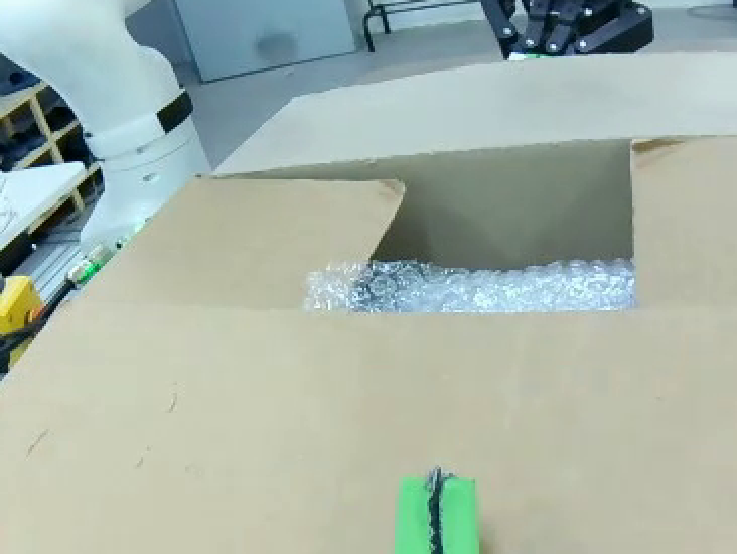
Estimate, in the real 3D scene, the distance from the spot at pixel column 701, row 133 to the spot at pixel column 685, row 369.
6.4 in.
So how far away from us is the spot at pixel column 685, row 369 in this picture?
7.3 in.
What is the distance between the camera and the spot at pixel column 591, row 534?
5.9 in.
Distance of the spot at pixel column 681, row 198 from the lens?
10.2 in.
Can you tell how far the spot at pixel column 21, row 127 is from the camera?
117.8 in.
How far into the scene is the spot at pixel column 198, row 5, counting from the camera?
160.9 in.
